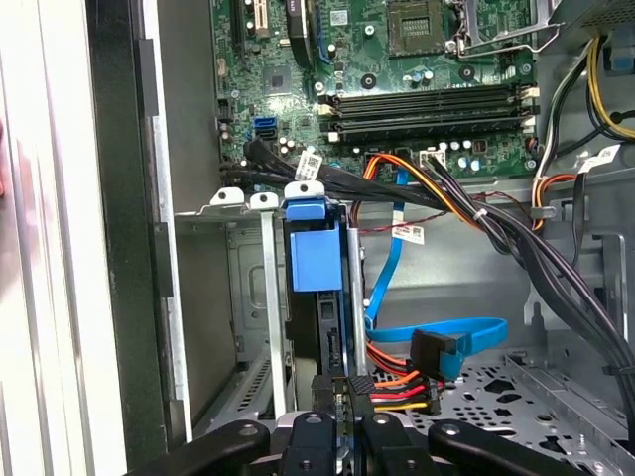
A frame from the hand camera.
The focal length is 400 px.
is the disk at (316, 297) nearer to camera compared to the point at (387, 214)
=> Yes.
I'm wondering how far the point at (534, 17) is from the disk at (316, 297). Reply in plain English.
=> ~269 mm
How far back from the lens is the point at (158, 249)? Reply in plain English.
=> 164 mm.
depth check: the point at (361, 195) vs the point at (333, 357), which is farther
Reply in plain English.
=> I think the point at (361, 195).
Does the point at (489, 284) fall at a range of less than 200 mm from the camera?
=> No.
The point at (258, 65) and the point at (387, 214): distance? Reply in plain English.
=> It's about 156 mm.
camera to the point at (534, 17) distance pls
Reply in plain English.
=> 283 mm from the camera.
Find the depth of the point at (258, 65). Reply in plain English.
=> I'd say 309 mm.
